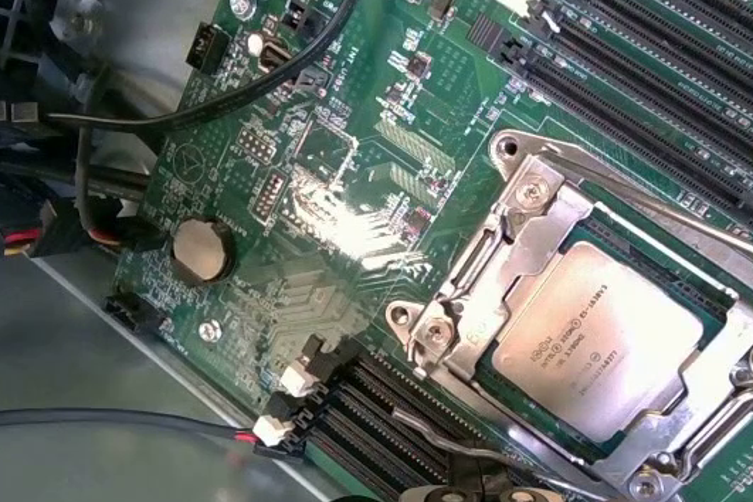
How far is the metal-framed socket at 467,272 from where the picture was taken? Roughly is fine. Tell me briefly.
From the lens, the metal-framed socket at 467,272 is about 6 inches away.

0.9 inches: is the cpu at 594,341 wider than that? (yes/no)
Yes.

